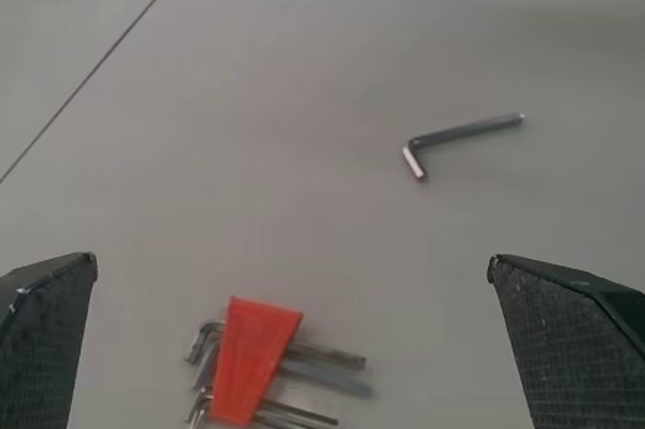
To fit around the holder, the fingers should spread 2cm.
Measured from the camera, the holder is 22cm away.
A ruler laid along the holder would read about 5cm.
